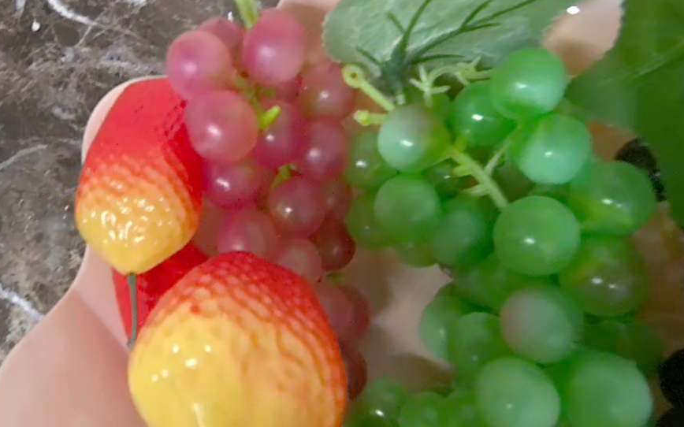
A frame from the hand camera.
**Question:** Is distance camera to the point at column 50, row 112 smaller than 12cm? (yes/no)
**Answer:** No.

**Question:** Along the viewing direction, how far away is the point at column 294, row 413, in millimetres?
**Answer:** The camera is 92mm from the point at column 294, row 413.

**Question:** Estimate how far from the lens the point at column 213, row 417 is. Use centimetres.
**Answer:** Roughly 8.8cm from the viewpoint.

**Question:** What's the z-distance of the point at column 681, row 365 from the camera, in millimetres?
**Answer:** 164mm.

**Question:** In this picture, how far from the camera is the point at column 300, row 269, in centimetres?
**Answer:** Roughly 16.4cm from the viewpoint.

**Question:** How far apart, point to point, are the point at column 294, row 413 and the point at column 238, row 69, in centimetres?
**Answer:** About 8.7cm.

